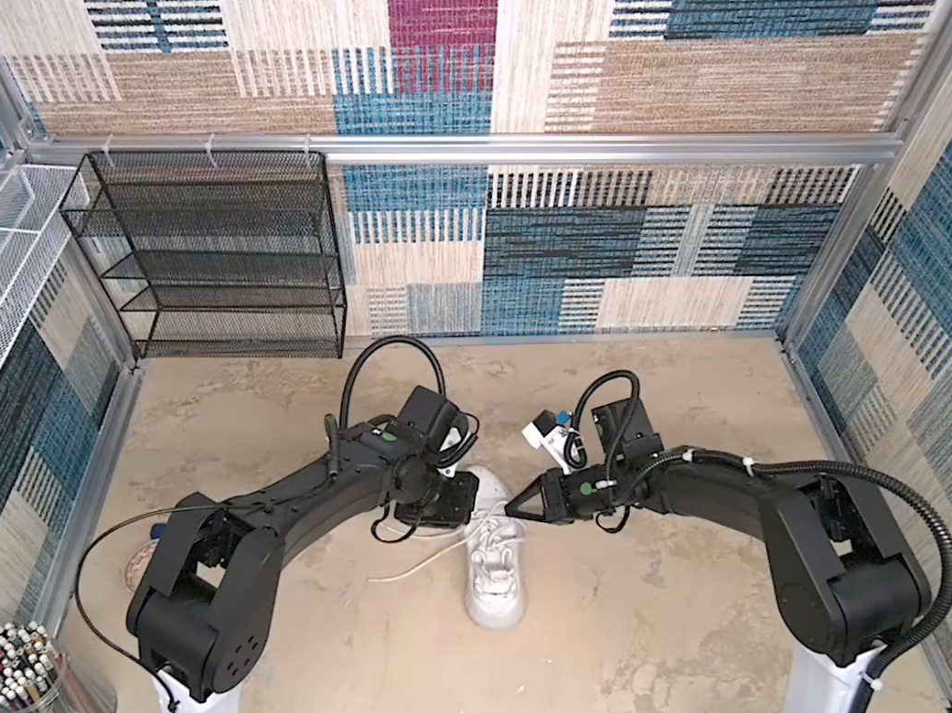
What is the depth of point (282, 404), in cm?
114.0
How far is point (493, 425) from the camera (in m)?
1.118
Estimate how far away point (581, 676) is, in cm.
86.2
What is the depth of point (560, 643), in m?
0.888
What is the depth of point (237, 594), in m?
0.501
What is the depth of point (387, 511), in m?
0.782
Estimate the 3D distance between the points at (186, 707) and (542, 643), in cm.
48.9
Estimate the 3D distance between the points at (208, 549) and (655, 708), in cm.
58.5
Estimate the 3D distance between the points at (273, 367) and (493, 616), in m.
0.584
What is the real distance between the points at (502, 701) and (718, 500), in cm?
37.8
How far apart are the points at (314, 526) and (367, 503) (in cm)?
8.3
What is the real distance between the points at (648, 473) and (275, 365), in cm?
70.1
